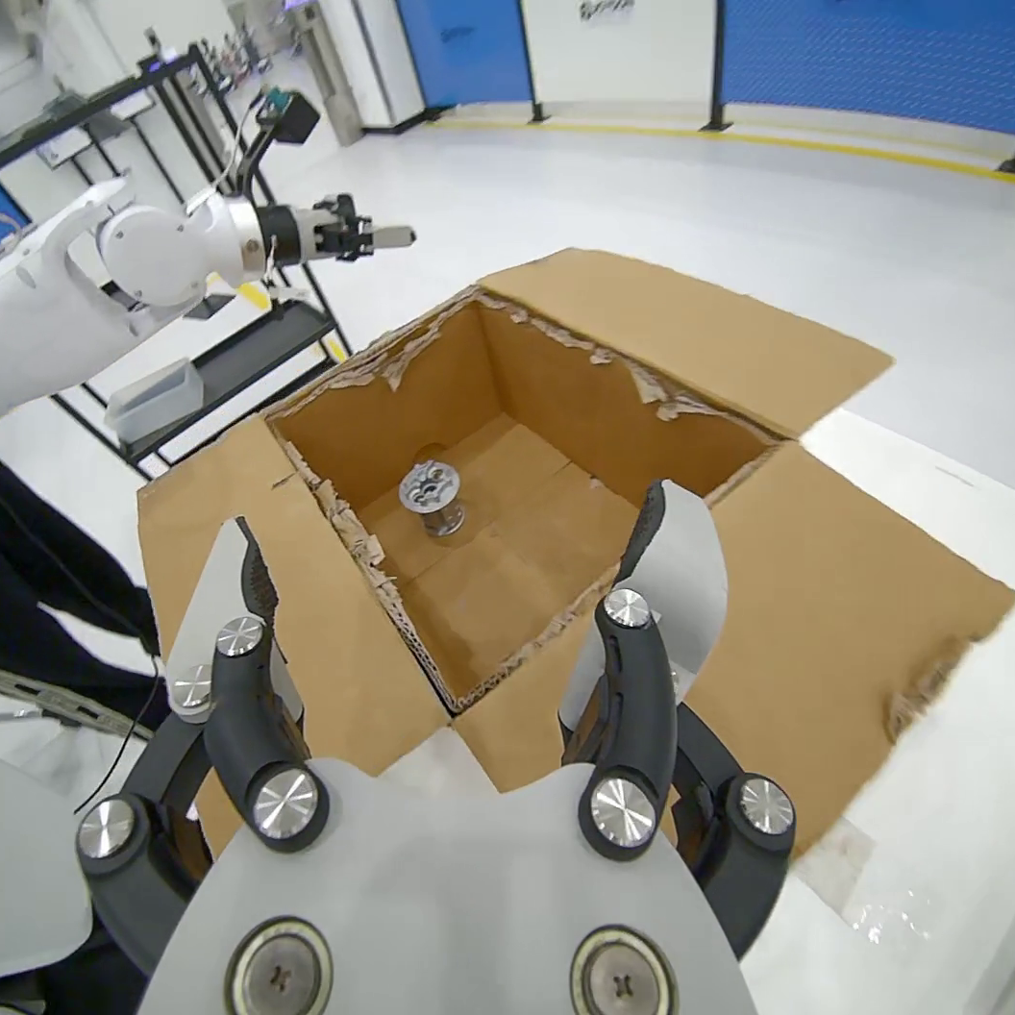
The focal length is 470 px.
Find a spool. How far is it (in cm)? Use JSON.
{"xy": [431, 495], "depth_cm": 41.6}
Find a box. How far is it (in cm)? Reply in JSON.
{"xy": [697, 326], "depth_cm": 32.1}
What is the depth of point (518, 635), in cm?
38.2
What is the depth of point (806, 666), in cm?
18.8
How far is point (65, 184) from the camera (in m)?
3.04
